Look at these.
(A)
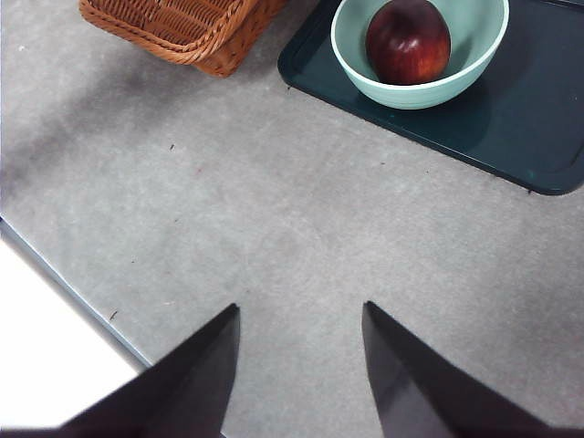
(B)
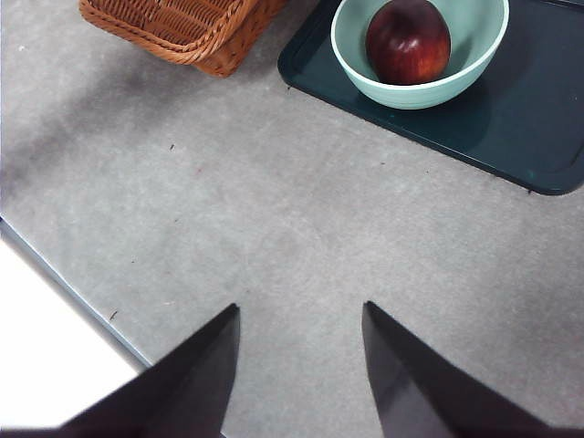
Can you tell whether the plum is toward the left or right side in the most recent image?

right

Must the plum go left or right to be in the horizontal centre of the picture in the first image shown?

left

